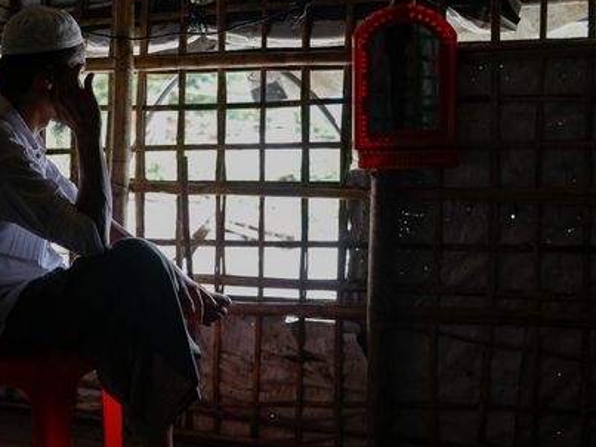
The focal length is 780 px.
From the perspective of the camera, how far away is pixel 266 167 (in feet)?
11.1

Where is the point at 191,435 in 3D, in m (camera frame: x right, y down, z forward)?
(-0.46, 0.92, 3.36)

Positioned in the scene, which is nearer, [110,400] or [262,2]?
[110,400]

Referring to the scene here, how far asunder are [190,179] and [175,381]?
165 centimetres

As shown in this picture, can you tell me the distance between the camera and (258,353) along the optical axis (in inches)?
130

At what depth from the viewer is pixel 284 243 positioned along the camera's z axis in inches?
129

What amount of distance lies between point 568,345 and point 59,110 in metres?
2.05

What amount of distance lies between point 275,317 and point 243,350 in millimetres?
209

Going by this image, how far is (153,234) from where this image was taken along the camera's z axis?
349 centimetres

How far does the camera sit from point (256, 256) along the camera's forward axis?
3350mm

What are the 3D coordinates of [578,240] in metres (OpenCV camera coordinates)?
(1.03, 0.06, 3.00)

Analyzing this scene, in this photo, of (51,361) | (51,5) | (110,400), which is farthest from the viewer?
(51,5)

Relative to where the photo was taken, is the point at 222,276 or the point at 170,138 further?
the point at 170,138

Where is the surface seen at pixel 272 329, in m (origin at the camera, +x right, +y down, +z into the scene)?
(-0.11, 0.45, 3.32)

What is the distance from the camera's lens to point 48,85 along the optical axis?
6.89 feet

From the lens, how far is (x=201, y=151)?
356 centimetres

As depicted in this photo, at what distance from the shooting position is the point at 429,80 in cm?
292

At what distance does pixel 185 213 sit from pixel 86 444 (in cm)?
107

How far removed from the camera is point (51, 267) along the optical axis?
2282 mm

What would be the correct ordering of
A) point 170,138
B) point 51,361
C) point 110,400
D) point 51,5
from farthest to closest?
point 170,138, point 51,5, point 110,400, point 51,361

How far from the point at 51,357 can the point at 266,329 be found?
1.46 m

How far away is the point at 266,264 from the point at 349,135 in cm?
65

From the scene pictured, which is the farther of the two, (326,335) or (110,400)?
(326,335)
